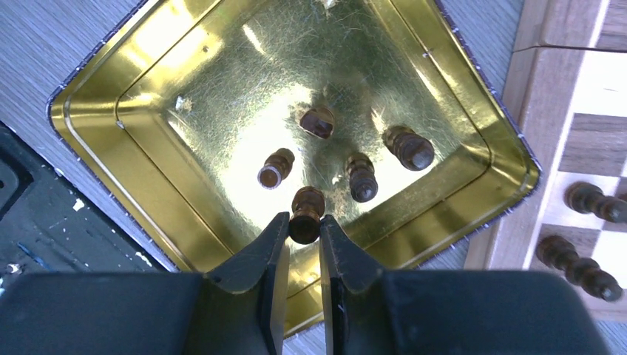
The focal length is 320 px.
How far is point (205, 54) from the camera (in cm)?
18.3
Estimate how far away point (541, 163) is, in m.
0.163
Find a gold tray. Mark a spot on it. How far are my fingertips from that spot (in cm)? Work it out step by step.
Where the fingertips would meet: at (303, 220), depth: about 14.9 cm
Gold tray: at (188, 96), depth: about 19.0 cm
Ahead = object depth - fingertip depth = 19.0 - 14.9 = 4.1 cm
Right of the fingertips: about -6.9 cm
Down from the fingertips: about -6.9 cm
Total distance = sqrt(ahead^2 + right^2 + down^2) = sqrt(4.1^2 + (-6.9)^2 + (-6.9)^2) = 10.6 cm
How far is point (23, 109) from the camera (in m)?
0.205
